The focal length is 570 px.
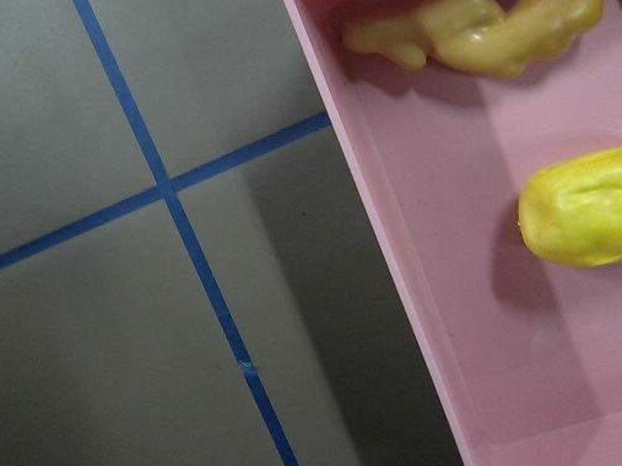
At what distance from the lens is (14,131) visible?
0.382 meters

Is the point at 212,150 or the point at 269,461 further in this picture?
the point at 269,461

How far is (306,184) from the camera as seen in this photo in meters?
0.364

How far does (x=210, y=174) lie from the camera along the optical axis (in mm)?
371

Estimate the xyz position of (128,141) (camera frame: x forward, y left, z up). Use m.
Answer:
(0.374, 0.121, 0.061)

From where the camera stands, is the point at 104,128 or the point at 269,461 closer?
the point at 104,128

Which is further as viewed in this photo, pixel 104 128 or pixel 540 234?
pixel 104 128

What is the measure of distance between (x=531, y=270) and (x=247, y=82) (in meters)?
0.210

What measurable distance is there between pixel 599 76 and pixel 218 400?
0.317 m

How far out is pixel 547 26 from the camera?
30.1cm

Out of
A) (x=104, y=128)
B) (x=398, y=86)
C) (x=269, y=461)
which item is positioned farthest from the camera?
(x=269, y=461)

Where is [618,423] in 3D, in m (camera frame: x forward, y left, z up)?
(0.359, -0.189, -0.117)

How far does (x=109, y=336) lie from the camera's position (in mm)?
404

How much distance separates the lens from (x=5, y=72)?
1.230ft

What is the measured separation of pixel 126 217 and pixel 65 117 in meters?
0.078

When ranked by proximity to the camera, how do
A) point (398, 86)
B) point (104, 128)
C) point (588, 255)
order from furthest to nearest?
point (104, 128), point (398, 86), point (588, 255)

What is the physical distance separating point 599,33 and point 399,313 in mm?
200

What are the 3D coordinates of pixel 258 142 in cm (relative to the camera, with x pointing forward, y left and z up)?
(36.3, 3.4, 5.8)

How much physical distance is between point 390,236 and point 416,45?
11.2 centimetres

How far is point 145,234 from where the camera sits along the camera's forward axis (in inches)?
15.17

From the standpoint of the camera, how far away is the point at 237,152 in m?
0.366

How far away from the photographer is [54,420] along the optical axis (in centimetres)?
42.3

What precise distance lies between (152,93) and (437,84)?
0.179 meters
